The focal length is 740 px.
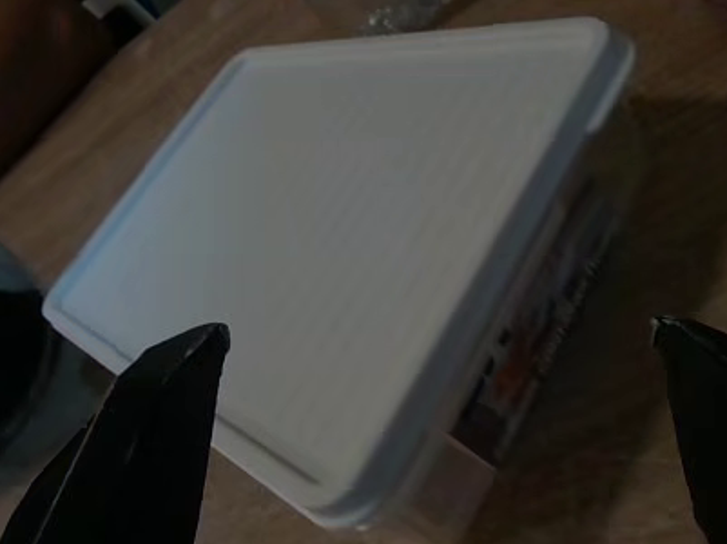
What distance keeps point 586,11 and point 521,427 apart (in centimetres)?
15.4

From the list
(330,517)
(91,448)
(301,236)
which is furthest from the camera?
(301,236)

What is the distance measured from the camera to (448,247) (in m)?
0.165

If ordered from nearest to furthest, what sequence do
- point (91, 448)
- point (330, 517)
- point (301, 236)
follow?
1. point (91, 448)
2. point (330, 517)
3. point (301, 236)

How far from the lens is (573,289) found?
0.610 feet

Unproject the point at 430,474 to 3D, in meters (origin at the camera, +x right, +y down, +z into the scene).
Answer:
(0.015, 0.043, 0.162)

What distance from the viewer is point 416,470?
0.503 ft

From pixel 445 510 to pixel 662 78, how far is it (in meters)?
0.143

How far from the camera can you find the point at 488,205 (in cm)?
16.4

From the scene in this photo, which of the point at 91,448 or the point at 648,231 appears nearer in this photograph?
the point at 91,448

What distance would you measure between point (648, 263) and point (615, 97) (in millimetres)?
44

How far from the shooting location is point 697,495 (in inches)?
3.81

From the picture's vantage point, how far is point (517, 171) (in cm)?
16.5

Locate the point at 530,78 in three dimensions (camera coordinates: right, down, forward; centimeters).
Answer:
(4.2, -4.9, 18.2)

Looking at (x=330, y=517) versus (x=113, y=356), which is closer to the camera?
(x=330, y=517)

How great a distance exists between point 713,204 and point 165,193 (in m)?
0.186

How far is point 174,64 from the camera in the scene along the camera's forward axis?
0.536m

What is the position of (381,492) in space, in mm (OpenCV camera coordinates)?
(4, 42, 147)

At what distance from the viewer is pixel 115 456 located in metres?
0.076

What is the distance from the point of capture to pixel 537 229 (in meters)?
0.163

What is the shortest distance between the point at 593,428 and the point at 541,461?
0.014 meters

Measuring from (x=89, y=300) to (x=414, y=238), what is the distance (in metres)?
0.137
